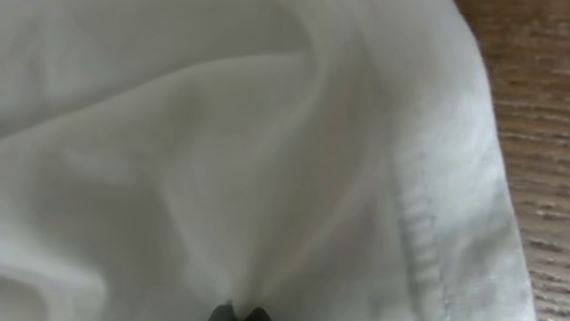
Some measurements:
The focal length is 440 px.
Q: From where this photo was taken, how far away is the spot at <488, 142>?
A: I'd say 8.5 cm.
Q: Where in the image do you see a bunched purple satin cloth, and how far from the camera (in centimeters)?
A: I don't see the bunched purple satin cloth anywhere in the frame.
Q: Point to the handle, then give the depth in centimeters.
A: The camera can't see the handle from here.
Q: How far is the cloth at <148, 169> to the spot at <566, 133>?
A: 8.3 cm
